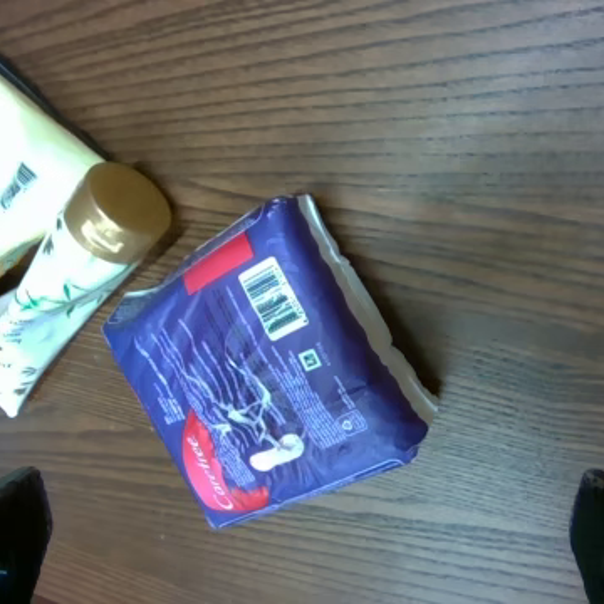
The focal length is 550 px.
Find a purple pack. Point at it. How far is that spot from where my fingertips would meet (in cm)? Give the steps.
Where the fingertips would meet: pixel (305, 499), depth ≈ 9.5 cm
Purple pack: pixel (260, 363), depth ≈ 23.8 cm
Forward = object depth − fingertip depth = 23.8 − 9.5 = 14.3 cm
Right of the fingertips ≈ -2.0 cm
Down from the fingertips ≈ -0.7 cm
Distance = √(forward² + right² + down²) = √(14.3² + (-2.0)² + (-0.7)²) = 14.5 cm
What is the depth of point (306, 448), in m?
0.24
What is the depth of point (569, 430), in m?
0.26
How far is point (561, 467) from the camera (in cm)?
26.3
